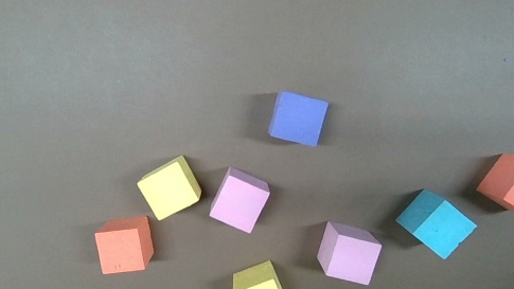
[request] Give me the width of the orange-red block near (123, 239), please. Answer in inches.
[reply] 3.0in.
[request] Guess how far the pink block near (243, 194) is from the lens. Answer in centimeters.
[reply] 53.7cm.
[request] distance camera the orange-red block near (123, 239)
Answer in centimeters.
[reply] 55.1cm.
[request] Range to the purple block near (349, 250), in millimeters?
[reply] 541mm.
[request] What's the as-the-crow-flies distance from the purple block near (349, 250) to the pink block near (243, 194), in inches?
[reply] 6.3in.
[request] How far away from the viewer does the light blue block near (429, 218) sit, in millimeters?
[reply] 535mm.
